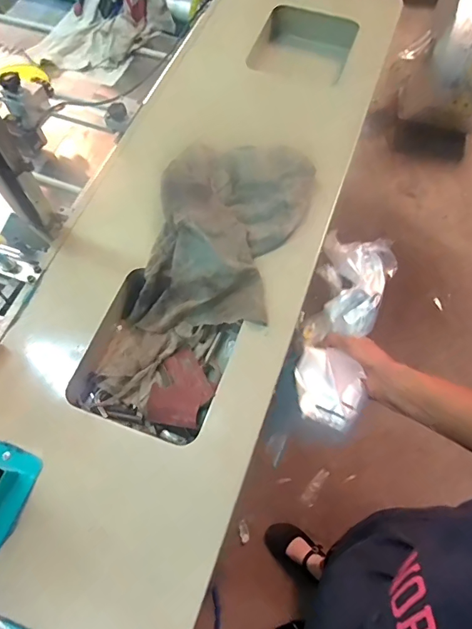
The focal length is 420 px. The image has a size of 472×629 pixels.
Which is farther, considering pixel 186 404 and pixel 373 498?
pixel 373 498

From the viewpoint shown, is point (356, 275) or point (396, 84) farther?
point (396, 84)

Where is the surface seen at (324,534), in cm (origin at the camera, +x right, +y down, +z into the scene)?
(27.1, 67.4, 127.2)

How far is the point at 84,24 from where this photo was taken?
0.898 m

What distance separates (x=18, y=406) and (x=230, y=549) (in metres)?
1.035

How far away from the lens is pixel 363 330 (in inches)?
22.61

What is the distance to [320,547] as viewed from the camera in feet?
4.047

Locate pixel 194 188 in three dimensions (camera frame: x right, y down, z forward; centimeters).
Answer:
(-5.4, -16.3, 55.5)

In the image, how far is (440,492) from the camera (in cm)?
123.6

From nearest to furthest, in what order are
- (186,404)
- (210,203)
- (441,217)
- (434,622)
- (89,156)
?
(434,622)
(186,404)
(210,203)
(89,156)
(441,217)

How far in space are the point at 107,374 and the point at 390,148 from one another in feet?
6.451

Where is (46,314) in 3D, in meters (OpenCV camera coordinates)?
(-0.232, 0.001, 0.523)

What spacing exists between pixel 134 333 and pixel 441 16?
1.814 m

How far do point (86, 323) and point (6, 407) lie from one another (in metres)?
0.127

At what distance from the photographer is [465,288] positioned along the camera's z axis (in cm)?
158.3

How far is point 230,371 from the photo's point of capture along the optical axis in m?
0.483

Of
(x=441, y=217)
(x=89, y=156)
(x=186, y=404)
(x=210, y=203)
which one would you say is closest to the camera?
(x=186, y=404)

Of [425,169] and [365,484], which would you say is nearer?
[365,484]

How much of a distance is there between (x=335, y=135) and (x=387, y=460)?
1.001m

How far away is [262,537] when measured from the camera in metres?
1.283

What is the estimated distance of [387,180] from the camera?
71.80 inches

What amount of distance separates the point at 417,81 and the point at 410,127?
0.221 metres

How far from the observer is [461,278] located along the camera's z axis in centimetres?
159.6
